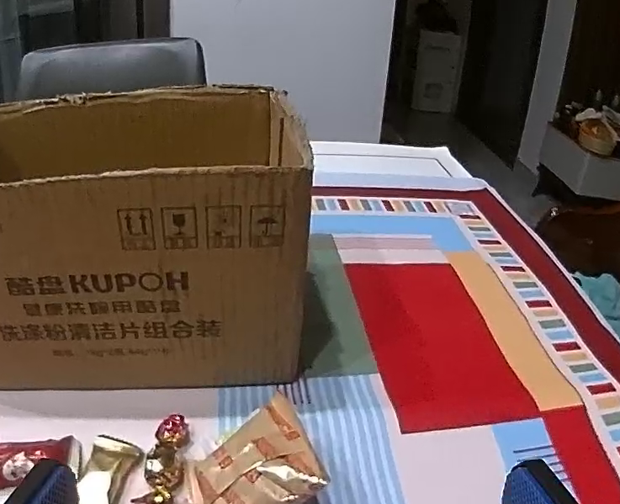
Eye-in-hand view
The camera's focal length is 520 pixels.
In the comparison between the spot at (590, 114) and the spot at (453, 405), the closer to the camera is the spot at (453, 405).
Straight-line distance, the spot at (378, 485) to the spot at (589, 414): 16cm.
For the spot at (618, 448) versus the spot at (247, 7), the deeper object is the spot at (247, 7).
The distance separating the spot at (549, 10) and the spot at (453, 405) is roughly 261cm.
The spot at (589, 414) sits 31cm from the camera.
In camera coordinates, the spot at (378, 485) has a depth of 26cm.
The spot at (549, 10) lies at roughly 224cm from the camera.
